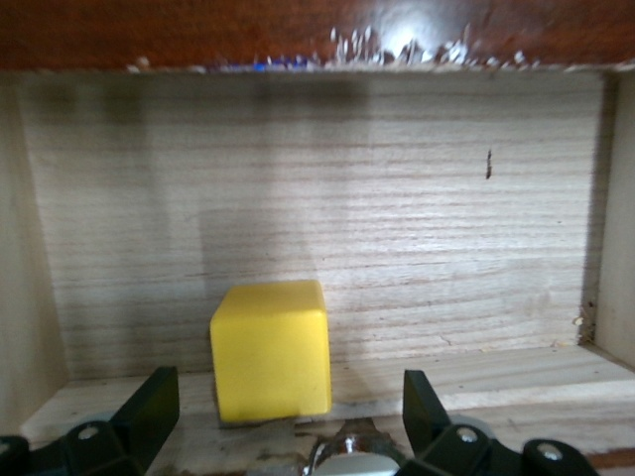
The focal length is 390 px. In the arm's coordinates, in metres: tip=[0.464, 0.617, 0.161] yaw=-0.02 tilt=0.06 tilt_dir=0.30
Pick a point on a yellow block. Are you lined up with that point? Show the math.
Yellow block: pixel (271, 349)
Spot straight below the gripper: (294, 379)
Error right in the picture ~ -0.009 m
Error up in the picture ~ 0.015 m
Picture right, in the arm's axes = (cos(yaw), sin(yaw)) = (cos(-0.02), sin(-0.02)) = (1.000, -0.020)
Picture up, in the arm's axes = (-sin(yaw), cos(yaw)) = (0.020, 1.000)
Move = error right * picture right + error up * picture up = -0.009 * (1.000, -0.020) + 0.015 * (0.020, 1.000) = (-0.009, 0.015) m
Target = tip + move = (0.464, 0.617) + (-0.009, 0.015) = (0.455, 0.632) m
Length of the move = sqrt((-0.009)**2 + 0.015**2) = 0.017 m
Lined up (within 0.02 m)? 0.017 < 0.02, so yes
